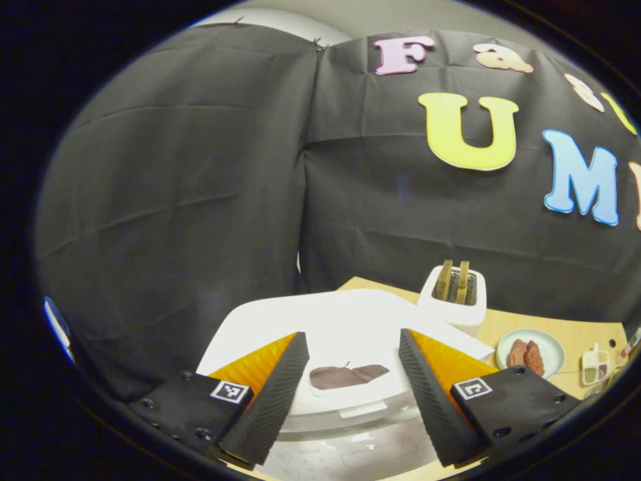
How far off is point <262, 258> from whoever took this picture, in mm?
~843 millimeters.
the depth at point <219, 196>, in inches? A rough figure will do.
~27 inches.
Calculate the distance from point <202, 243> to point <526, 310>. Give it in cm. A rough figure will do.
~120 centimeters.
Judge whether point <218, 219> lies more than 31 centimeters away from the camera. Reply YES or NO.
YES.
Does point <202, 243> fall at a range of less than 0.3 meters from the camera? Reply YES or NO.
NO.
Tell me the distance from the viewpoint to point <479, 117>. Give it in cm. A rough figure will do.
~43 centimeters.
